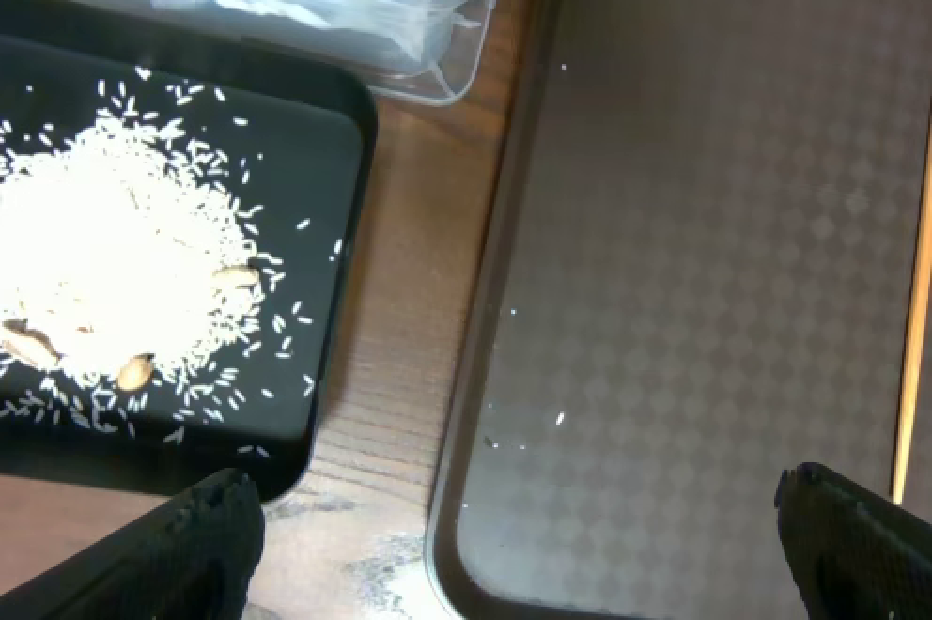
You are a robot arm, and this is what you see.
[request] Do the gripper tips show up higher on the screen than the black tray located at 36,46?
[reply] No.
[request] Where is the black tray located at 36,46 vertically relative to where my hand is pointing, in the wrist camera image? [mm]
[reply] A correction of 48mm up.
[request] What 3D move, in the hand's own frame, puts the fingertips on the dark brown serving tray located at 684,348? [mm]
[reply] Move the gripper 87mm to the right, 97mm down and 198mm forward.
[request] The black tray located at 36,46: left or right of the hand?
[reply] Left, I think.
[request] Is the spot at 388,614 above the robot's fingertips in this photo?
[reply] No.
